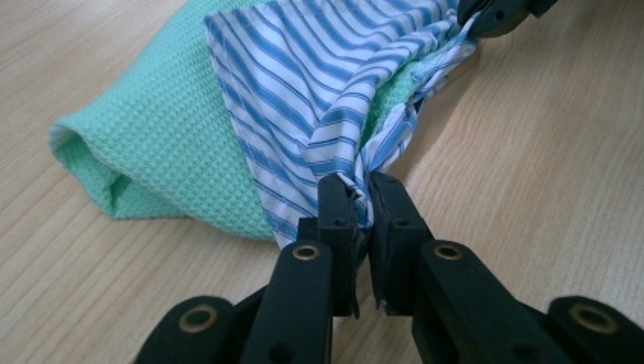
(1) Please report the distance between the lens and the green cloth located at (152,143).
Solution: The green cloth located at (152,143) sits about 0.113 m away.
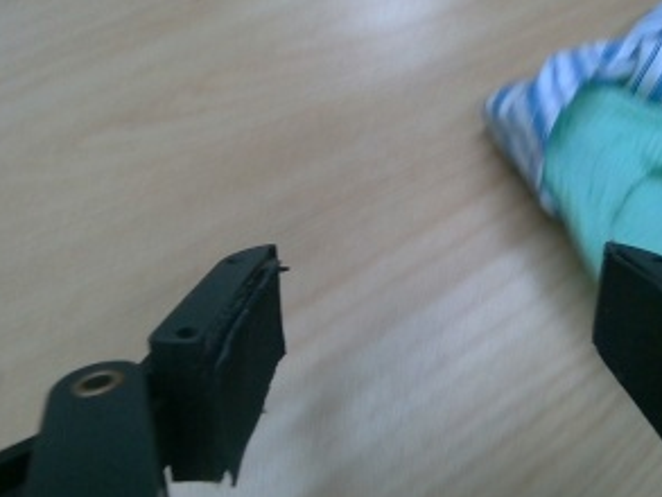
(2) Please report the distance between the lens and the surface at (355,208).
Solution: The surface at (355,208) sits about 0.167 m away.
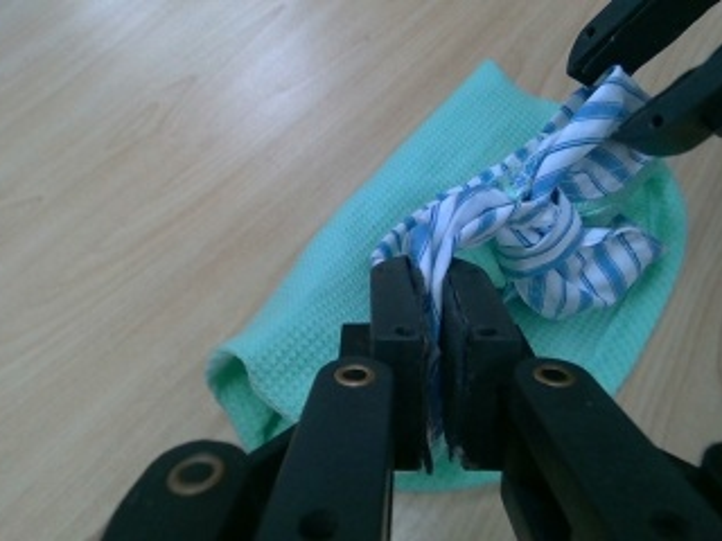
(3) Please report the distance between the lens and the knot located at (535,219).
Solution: The knot located at (535,219) sits about 0.139 m away.
